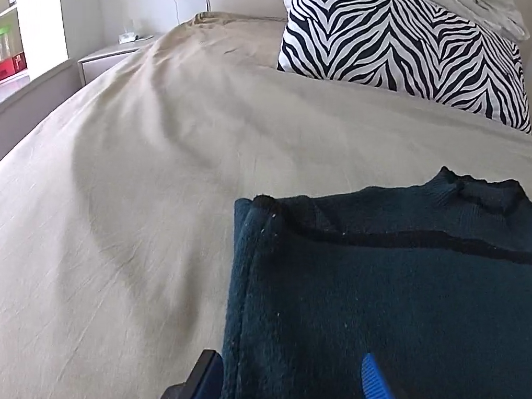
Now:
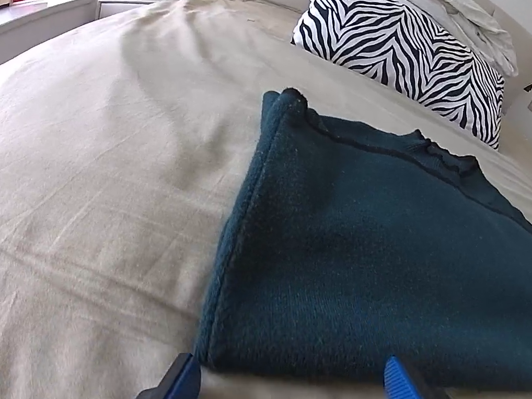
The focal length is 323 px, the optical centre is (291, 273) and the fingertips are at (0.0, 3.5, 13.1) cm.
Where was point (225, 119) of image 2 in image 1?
[196, 250]
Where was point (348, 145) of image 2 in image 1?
[358, 246]
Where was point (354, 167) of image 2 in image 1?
[366, 287]
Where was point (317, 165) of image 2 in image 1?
[315, 318]
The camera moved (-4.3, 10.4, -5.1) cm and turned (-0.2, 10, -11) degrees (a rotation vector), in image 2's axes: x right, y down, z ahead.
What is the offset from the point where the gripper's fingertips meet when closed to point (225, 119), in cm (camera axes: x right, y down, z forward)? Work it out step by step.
In image 1: (196, 250)
Lens distortion: too large to triangulate
Depth ≈ 25.3 cm
Right of the camera ≈ -5.7 cm
Down from the camera ≈ -13.4 cm
Offset = (right, down, depth) - fingertips = (-5.7, -13.4, 25.3) - (0.0, 3.5, 13.1) = (-5.7, -16.9, 12.2) cm
Would the fingertips close on that exact spot? no
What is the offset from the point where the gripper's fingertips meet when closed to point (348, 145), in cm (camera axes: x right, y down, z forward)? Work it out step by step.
In image 1: (358, 246)
Lens distortion: too large to triangulate
Depth ≈ 27.7 cm
Right of the camera ≈ 5.3 cm
Down from the camera ≈ -11.8 cm
Offset = (right, down, depth) - fingertips = (5.3, -11.8, 27.7) - (0.0, 3.5, 13.1) = (5.3, -15.3, 14.6) cm
Would the fingertips close on that exact spot? no
